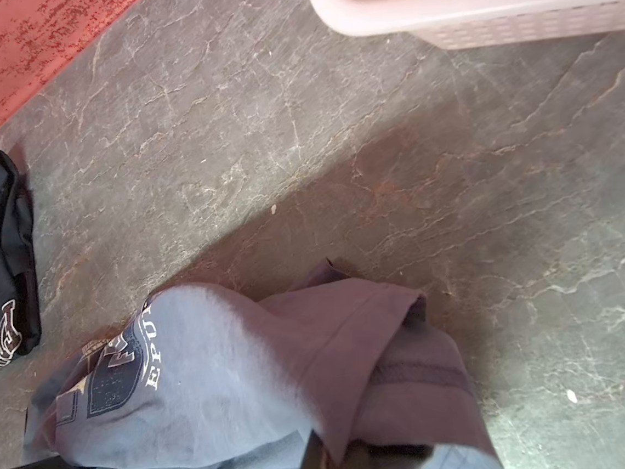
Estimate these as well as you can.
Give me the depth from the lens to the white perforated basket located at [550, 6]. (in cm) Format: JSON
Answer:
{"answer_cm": 12.2}
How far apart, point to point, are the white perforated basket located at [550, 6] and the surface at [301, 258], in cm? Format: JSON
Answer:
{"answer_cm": 21.5}
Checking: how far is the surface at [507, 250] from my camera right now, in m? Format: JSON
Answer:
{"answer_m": 0.217}
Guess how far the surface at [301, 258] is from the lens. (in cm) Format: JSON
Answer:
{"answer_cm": 29.5}
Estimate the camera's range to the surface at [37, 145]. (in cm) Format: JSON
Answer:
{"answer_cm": 54.4}
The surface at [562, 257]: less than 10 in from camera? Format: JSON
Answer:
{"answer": true}
